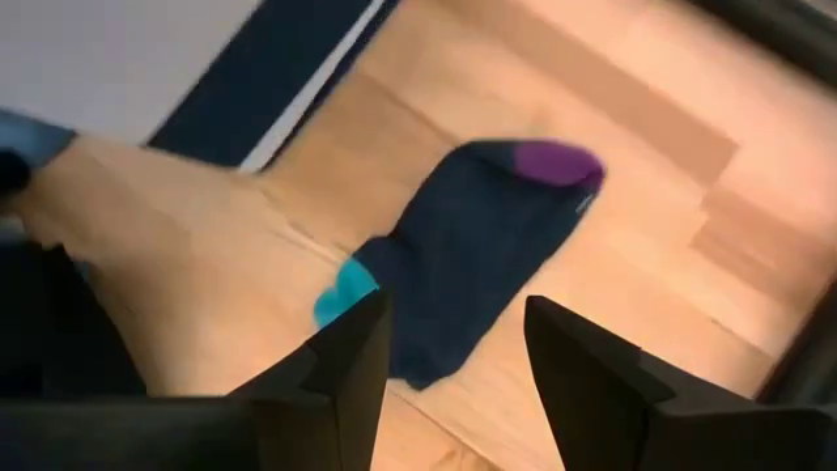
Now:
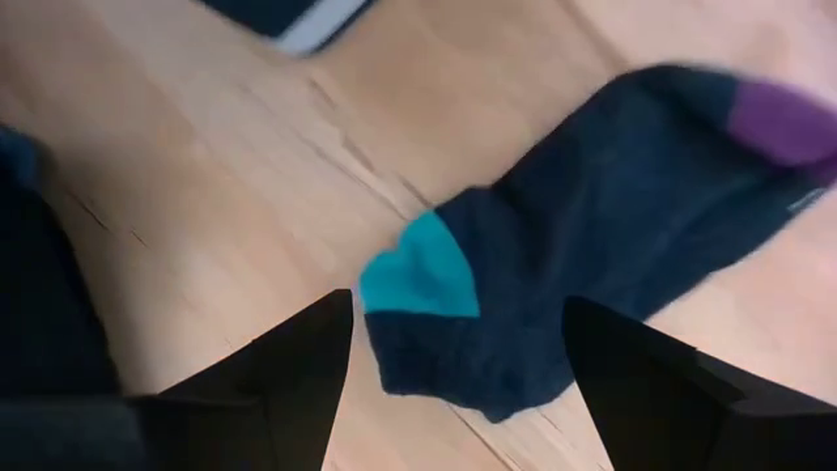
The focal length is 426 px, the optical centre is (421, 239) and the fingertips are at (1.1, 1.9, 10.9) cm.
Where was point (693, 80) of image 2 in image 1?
[488, 148]
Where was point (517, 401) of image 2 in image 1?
[432, 374]
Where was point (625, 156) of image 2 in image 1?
[462, 199]
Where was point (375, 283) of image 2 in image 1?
[323, 309]
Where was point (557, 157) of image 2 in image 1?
[425, 207]
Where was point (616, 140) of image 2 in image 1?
[455, 191]
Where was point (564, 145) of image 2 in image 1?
[427, 198]
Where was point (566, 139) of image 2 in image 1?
[427, 194]
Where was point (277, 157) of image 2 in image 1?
[250, 242]
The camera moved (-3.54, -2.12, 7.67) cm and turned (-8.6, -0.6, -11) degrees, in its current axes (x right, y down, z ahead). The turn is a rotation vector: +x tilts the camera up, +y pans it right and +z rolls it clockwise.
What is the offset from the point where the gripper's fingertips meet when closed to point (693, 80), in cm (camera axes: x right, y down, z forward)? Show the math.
Match in image 1: (488, 148)
Lens distortion: small
With the camera's turn undone = (488, 148) rotated by (8.6, 0.6, 11) degrees = (519, 94)
Parallax in x = 519 − 693 = -174 px
Pixels from centre = 519 − 421 = 98 px
Depth = (focal length × move right − pixels from centre × move ahead) / parallax = (426 × (-3.54) − 98 × 7.67) / (-174) = (-1508.04 − 751.66) / (-174) = -2259.7 / (-174) = 13.0 cm
Right of the camera = (x − centre x) × depth / focal length = (693 − 421) × 13.0 / 426 = 8.3 cm
Down from the camera = (y − centre y) × depth / focal length = (80 − 239) × 13.0 / 426 = -4.9 cm
Offset = (right, down, depth) − fingertips = (8.3, -4.9, 13.0) − (1.1, 1.9, 10.9) = (7.2, -6.8, 2.1) cm
If I closed now, would that point be between the fingertips? no
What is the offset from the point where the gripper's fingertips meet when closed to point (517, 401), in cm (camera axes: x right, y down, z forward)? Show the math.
Match in image 1: (432, 374)
Lens distortion: small
With the camera's turn undone = (432, 374) rotated by (8.6, 0.6, 11) degrees = (417, 307)
Parallax in x = 417 − 517 = -100 px
Pixels from centre = 417 − 421 = -4 px
Depth = (focal length × move right − pixels from centre × move ahead) / parallax = (426 × (-3.54) − (-4) × 7.67) / (-100) = (-1508.04 − (-30.68)) / (-100) = -1477.36 / (-100) = 14.8 cm
Right of the camera = (x − centre x) × depth / focal length = (517 − 421) × 14.8 / 426 = 3.3 cm
Down from the camera = (y − centre y) × depth / focal length = (401 − 239) × 14.8 / 426 = 5.6 cm
Offset = (right, down, depth) − fingertips = (3.3, 5.6, 14.8) − (1.1, 1.9, 10.9) = (2.2, 3.7, 3.9) cm
If I closed now, would that point be between the fingertips? no
